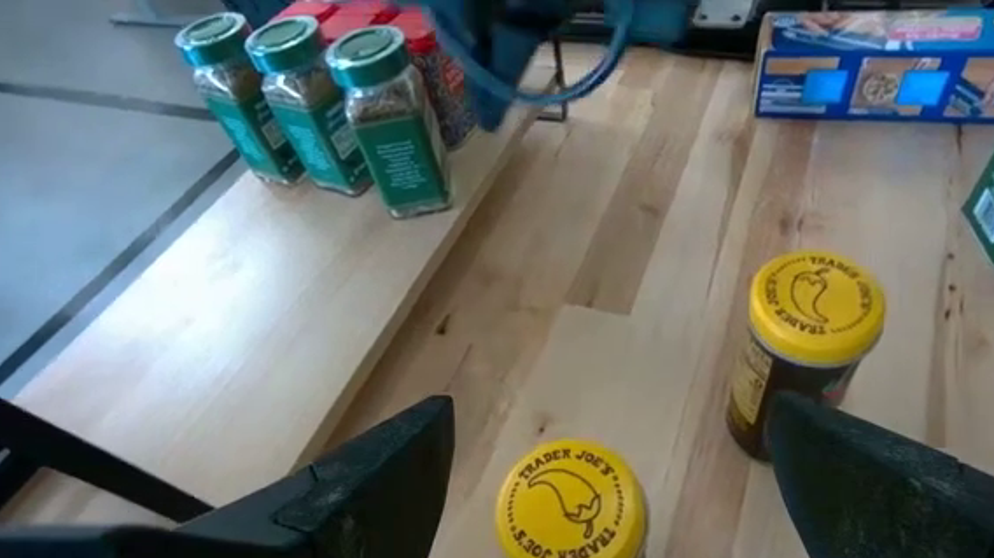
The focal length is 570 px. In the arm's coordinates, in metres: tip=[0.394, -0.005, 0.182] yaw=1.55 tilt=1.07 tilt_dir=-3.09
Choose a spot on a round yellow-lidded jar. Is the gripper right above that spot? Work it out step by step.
Round yellow-lidded jar: at (571, 523)
Where the gripper would land: (620, 556)
Gap right in the image ~ -0.014 m
Gap up in the image ~ 0.009 m
Image right, in the arm's axes = (cos(yaw), sin(yaw)) = (cos(1.55), sin(1.55)) = (0.021, 1.000)
Image up, in the arm's axes = (-sin(yaw), cos(yaw)) = (-1.000, 0.021)
Move = gap right * image right + gap up * image up = -0.014 * (0.021, 1.000) + 0.009 * (-1.000, 0.021) = (-0.009, -0.014) m
Target = tip + move = (0.394, -0.005) + (-0.009, -0.014) = (0.385, -0.019) m
Distance to move = sqrt((-0.009)**2 + (-0.014)**2) = 0.017 m
Lined up (within 0.02 m)? 0.017 < 0.02, so yes
